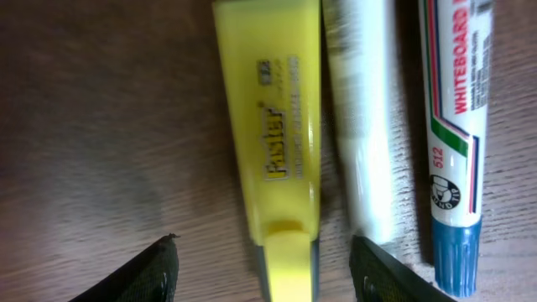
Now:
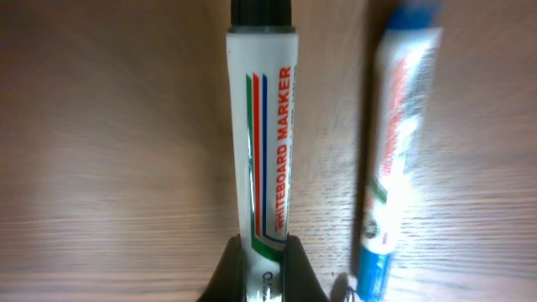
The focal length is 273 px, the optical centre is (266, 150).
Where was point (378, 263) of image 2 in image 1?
[464, 241]
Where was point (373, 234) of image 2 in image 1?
[453, 202]
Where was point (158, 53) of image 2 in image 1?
[119, 12]
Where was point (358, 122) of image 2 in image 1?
[403, 52]
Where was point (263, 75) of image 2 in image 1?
moved
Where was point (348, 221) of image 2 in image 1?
[409, 194]
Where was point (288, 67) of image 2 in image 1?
moved
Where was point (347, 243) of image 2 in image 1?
[412, 223]
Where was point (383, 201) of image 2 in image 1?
[461, 152]
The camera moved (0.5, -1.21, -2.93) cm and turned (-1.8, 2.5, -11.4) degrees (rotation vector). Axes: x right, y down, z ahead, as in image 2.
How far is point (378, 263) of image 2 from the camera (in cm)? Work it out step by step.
Match in image 1: (464, 241)
Lens distortion: small
With the camera's turn undone = (464, 241) rotated by (1.8, -2.5, 11.4) degrees = (424, 264)
Shift in x = 424 - 378 = 46 px
Pixels from centre = 424 - 266 = 158 px
Depth = (focal length * move right - pixels from centre * move ahead) / shift = (273 * 0.5 - 158 * (-2.93)) / 46 = (136.5 - (-462.94)) / 46 = 599.44 / 46 = 13.0 cm
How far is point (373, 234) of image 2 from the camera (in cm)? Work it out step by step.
Match in image 1: (453, 202)
Lens distortion: small
With the camera's turn undone = (453, 202) rotated by (1.8, -2.5, 11.4) degrees = (422, 225)
Shift in x = 422 - 373 = 49 px
Pixels from centre = 422 - 266 = 156 px
Depth = (focal length * move right - pixels from centre * move ahead) / shift = (273 * 0.5 - 156 * (-2.93)) / 49 = (136.5 - (-457.08)) / 49 = 593.58 / 49 = 12.1 cm
